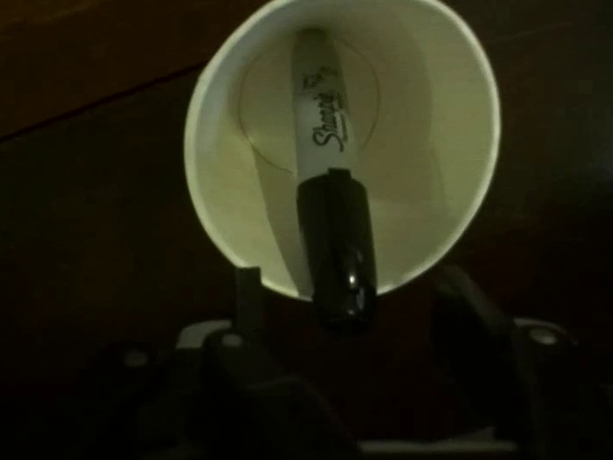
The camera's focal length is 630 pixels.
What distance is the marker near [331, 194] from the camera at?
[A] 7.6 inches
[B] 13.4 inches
[A]
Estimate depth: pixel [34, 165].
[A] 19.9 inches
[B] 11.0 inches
[B]
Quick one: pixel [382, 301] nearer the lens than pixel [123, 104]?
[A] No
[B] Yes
[A]
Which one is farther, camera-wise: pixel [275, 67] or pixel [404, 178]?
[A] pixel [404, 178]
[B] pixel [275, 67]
[B]
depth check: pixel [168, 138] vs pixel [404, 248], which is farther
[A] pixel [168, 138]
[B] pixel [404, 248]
[A]
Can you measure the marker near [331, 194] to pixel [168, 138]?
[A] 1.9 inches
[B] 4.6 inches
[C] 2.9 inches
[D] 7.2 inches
[B]
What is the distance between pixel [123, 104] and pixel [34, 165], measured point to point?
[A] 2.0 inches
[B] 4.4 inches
[A]
